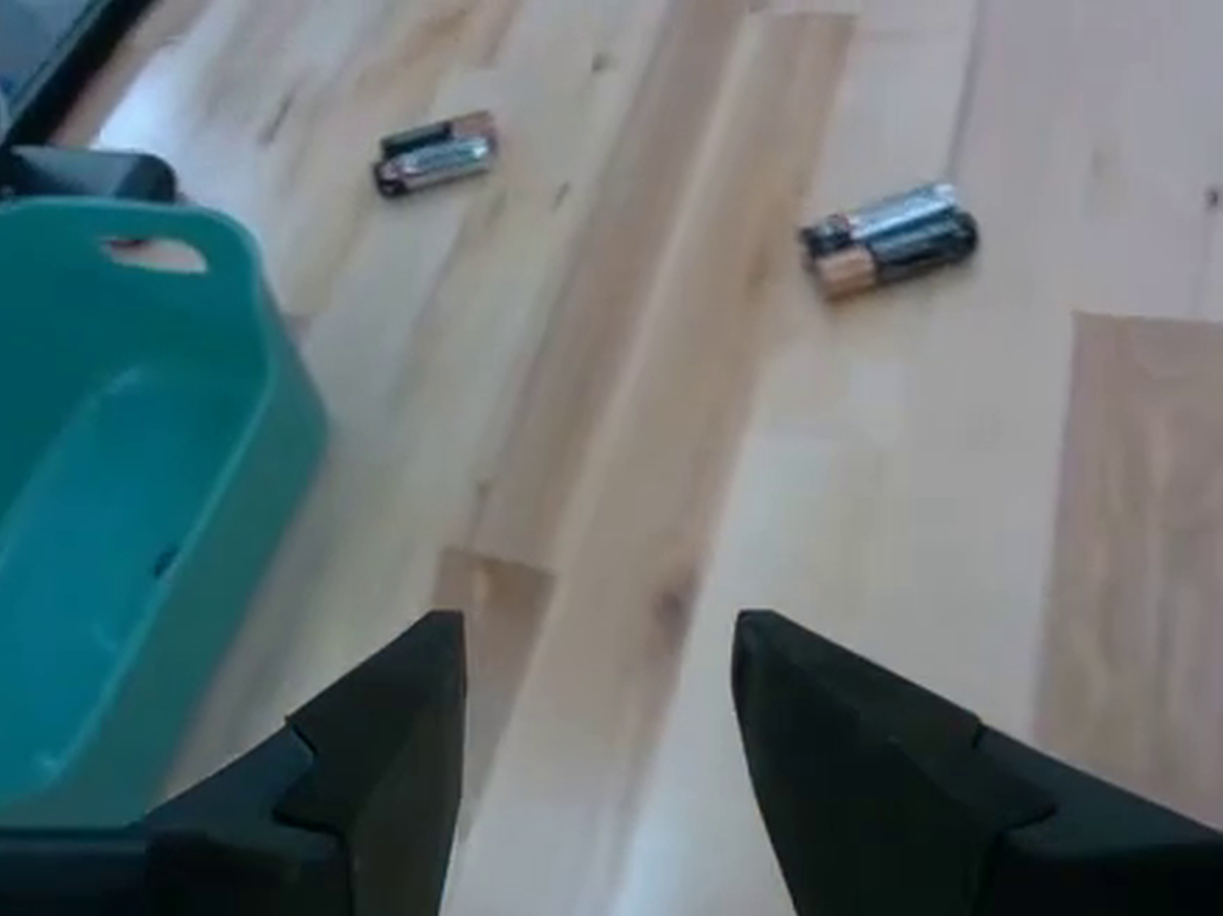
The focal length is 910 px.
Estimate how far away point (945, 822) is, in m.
0.062
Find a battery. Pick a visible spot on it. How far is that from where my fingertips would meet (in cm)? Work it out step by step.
Where the fingertips would meet: at (595, 665), depth ≈ 11.0 cm
Battery: at (847, 230), depth ≈ 29.3 cm
Ahead = object depth − fingertip depth = 29.3 − 11.0 = 18.3 cm
Right of the fingertips ≈ 9.9 cm
Down from the fingertips ≈ -10.9 cm
Distance = √(ahead² + right² + down²) = √(18.3² + 9.9² + (-10.9)²) = 23.5 cm
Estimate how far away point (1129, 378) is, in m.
0.257
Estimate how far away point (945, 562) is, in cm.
24.7
